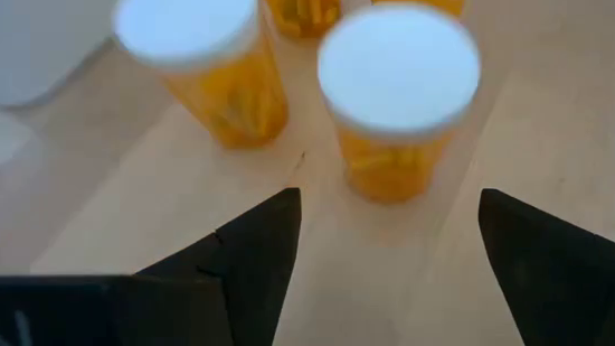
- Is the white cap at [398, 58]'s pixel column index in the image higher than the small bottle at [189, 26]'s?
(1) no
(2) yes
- 2
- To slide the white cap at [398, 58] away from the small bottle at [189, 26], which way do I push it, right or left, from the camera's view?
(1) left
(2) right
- 2
